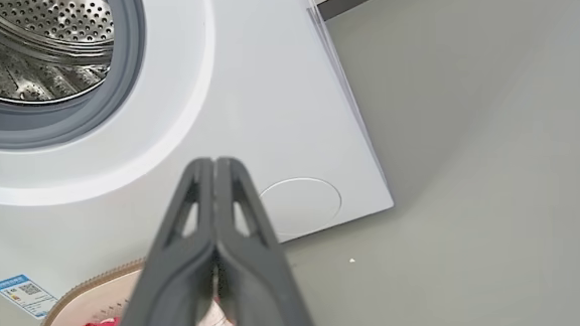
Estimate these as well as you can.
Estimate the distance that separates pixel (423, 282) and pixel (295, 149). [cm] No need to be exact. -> About 22 cm apart.
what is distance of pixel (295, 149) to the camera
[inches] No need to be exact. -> Approximately 23 in.
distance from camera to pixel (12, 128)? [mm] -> Approximately 564 mm.
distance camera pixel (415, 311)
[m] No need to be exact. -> About 0.61 m.
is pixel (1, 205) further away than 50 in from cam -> no
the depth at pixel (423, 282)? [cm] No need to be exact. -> It's about 63 cm away.
